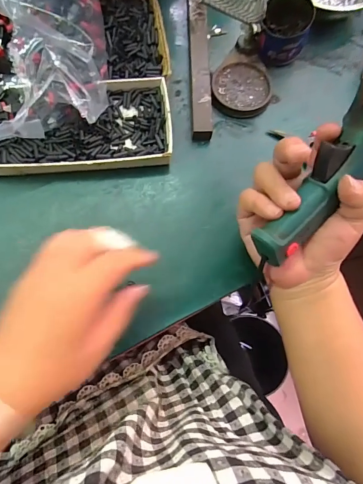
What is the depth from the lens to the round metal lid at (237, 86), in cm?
36.6
